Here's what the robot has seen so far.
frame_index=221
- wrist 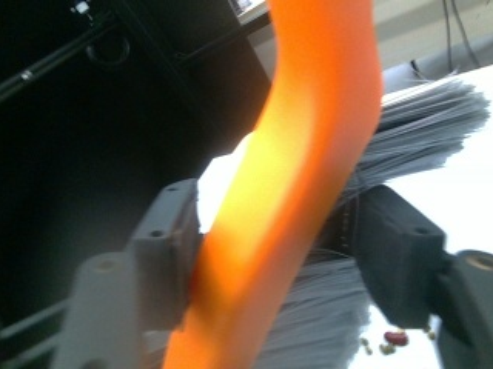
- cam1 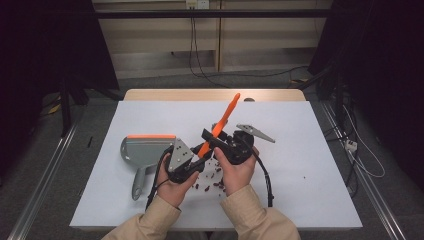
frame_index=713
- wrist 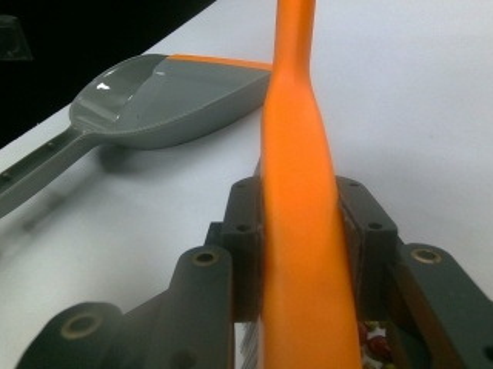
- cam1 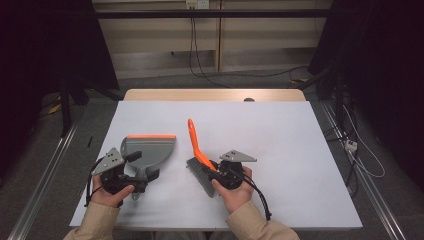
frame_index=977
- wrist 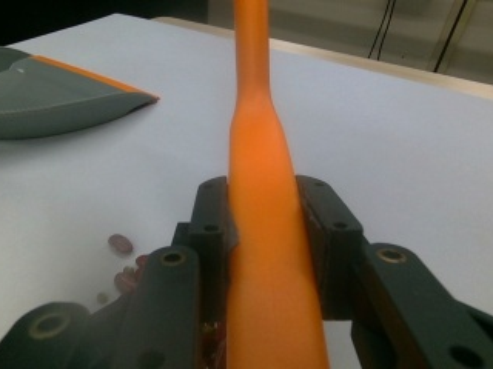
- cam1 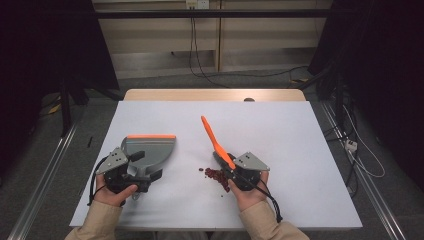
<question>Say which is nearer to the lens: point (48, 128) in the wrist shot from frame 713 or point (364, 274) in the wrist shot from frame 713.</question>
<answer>point (364, 274) in the wrist shot from frame 713</answer>
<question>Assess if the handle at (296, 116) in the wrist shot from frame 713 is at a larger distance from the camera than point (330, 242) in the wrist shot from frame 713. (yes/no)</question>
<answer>yes</answer>
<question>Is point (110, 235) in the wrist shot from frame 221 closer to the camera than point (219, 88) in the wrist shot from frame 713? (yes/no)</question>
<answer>no</answer>
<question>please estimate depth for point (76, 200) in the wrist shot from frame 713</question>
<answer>~25.0 cm</answer>
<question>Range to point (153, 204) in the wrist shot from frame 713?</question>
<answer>~21.8 cm</answer>
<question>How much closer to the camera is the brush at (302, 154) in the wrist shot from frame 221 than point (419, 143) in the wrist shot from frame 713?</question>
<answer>10.3 cm</answer>
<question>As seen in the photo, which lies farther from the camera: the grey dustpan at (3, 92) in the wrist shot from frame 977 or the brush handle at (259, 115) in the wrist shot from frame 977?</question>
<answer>the grey dustpan</answer>
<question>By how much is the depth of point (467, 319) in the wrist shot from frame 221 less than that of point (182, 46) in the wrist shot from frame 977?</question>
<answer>35.0 cm</answer>
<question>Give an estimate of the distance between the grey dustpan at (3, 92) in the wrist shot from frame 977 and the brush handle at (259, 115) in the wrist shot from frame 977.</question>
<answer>~29.7 cm</answer>
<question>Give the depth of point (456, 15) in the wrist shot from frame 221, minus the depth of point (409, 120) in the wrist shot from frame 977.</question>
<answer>85.7 cm</answer>
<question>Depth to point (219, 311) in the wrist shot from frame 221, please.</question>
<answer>~8.0 cm</answer>
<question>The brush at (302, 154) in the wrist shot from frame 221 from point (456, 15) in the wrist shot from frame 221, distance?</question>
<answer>~140.8 cm</answer>
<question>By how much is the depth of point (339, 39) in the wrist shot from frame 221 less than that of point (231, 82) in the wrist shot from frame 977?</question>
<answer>26.3 cm</answer>
